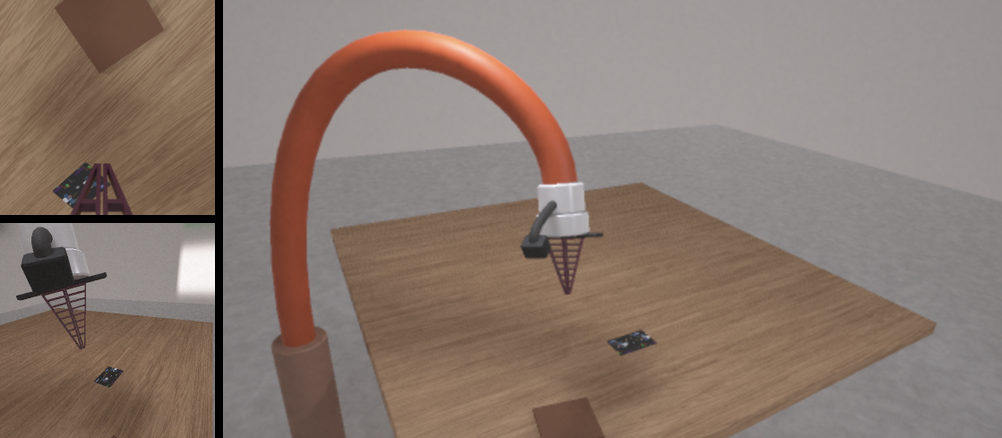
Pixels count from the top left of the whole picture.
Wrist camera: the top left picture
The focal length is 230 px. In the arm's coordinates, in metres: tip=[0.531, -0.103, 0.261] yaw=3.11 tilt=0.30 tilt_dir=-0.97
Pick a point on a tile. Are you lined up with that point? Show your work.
Tile: pixel (109, 27)
Spot straight below the gripper: (130, 78)
Gap right in the picture ≈ -0.026 m
Gap up in the picture ≈ 0.059 m
Picture right, in the arm's axes = (cos(yaw), sin(yaw)) = (cos(3.11), sin(3.11)) = (-1.000, 0.032)
Picture up, in the arm's axes = (-sin(yaw), cos(yaw)) = (-0.032, -1.000)
Move = gap right * picture right + gap up * picture up = -0.026 * (-1.000, 0.032) + 0.059 * (-0.032, -1.000) = (0.024, -0.060) m
Target = tip + move = (0.531, -0.103) + (0.024, -0.060) = (0.555, -0.163) m
Length of the move = sqrt(0.024^2 + (-0.060)^2) = 0.065 m
Lined up (within 0.02 m)? 0.065 >= 0.02, so no
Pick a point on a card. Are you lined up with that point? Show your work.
Card: pixel (76, 185)
Spot straight below the gripper: (130, 78)
Gap right in the picture ≈ -0.075 m
Gap up in the picture ≈ -0.177 m
Picture right, in the arm's axes = (cos(yaw), sin(yaw)) = (cos(3.11), sin(3.11)) = (-1.000, 0.032)
Picture up, in the arm's axes = (-sin(yaw), cos(yaw)) = (-0.032, -1.000)
Move = gap right * picture right + gap up * picture up = -0.075 * (-1.000, 0.032) + (-0.177) * (-0.032, -1.000) = (0.081, 0.175) m
Target = tip + move = (0.531, -0.103) + (0.081, 0.175) = (0.612, 0.072) m
Length of the move = sqrt(0.081^2 + 0.175^2) = 0.193 m
Lined up (within 0.02 m)? 0.193 >= 0.02, so no
